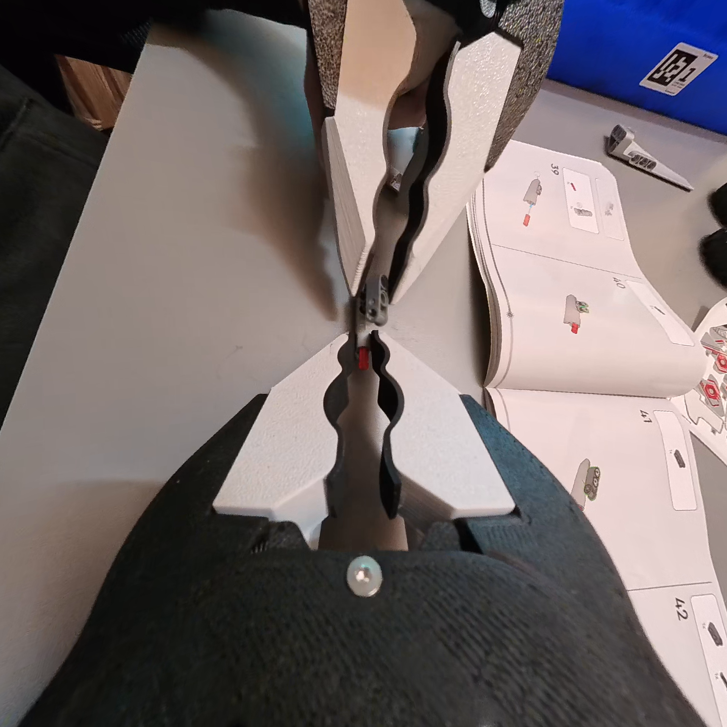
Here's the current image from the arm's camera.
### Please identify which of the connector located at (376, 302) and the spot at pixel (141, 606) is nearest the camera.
the spot at pixel (141, 606)

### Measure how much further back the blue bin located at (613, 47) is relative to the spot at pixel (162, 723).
20.1 cm

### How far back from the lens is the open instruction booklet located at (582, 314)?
17.0 cm

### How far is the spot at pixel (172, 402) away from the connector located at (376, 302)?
9.8 cm

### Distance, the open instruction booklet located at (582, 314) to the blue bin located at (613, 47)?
24.1 cm

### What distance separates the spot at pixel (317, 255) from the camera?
16.6 cm

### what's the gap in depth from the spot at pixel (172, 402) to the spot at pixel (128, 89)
3.7 cm

